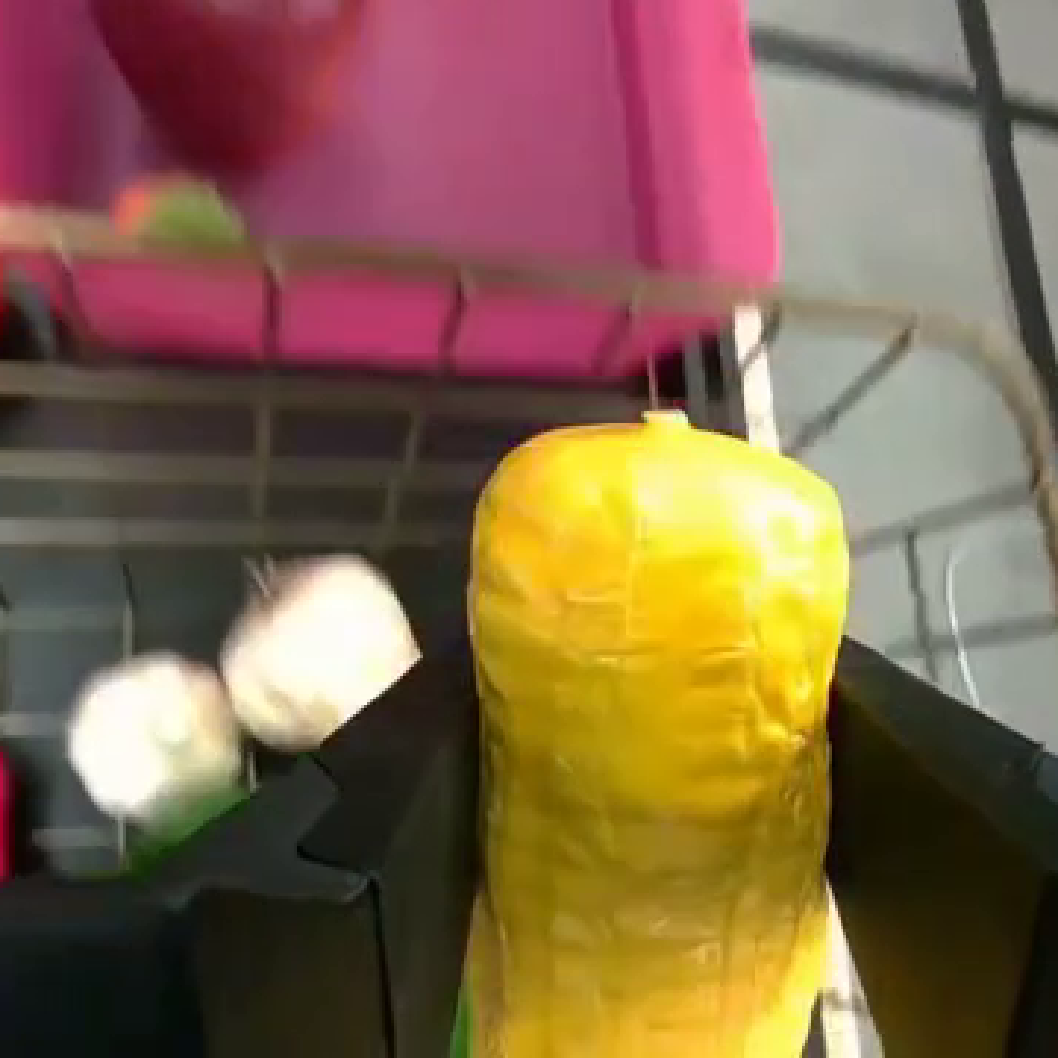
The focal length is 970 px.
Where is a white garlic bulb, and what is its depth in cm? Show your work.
Position in the image: (321, 642)
Endpoints: (233, 707), (386, 584)
Size in the image = √((386 − 233)² + (707 − 584)²) = 196 px
Actual size ≈ 4.3 cm
Depth = focal length × actual size ÷ size in the image = 970 × 4.3 ÷ 196 = 21.3 cm
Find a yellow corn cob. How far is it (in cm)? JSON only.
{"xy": [659, 539], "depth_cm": 8.4}
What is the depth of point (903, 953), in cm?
8.0
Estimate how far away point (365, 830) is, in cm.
6.4
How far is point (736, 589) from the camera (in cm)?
8.4
